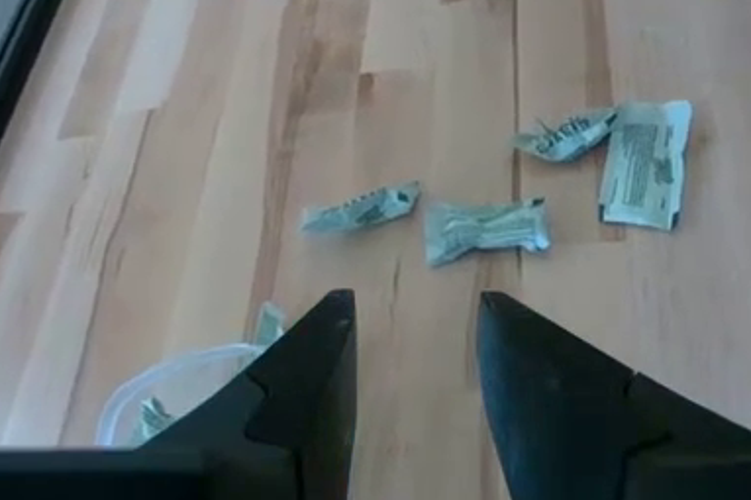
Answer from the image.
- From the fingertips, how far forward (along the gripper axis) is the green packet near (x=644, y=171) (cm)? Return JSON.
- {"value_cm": 16.3}
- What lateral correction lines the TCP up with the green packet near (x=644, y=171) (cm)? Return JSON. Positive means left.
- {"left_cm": -11.0}
